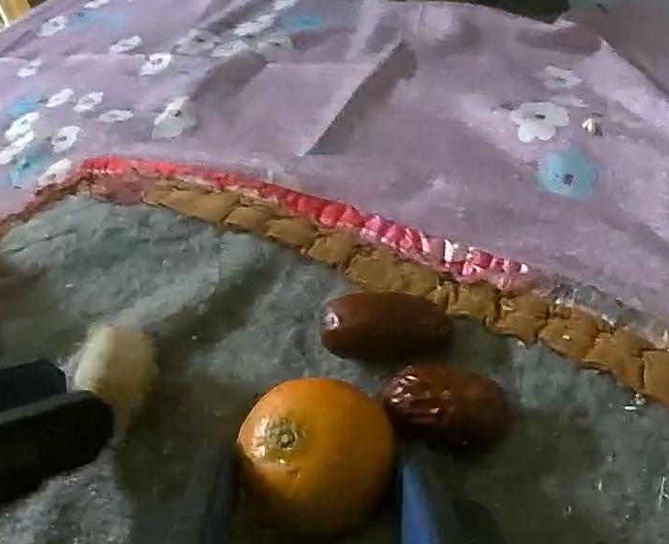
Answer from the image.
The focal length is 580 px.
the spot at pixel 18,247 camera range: 20.0 cm
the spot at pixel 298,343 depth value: 15.3 cm
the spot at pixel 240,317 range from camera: 16.1 cm
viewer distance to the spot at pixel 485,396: 12.1 cm
